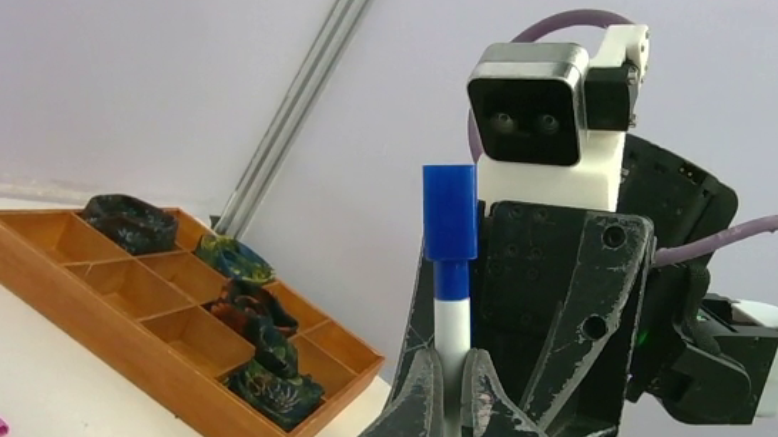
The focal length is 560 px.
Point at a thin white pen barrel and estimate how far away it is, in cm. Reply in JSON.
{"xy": [450, 313], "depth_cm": 13.8}
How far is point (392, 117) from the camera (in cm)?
83.4
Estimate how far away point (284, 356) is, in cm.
53.3
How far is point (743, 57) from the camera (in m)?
0.69
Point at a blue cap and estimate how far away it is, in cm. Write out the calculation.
Pixel: (450, 185)
Edges: (449, 166), (452, 261)
Size in the image = sqrt((452 - 449)**2 + (261 - 166)**2) = 95 px
Real size ~ 2.3 cm
Depth = focal length * real size / size in the image = 560 * 2.3 / 95 = 13.6 cm
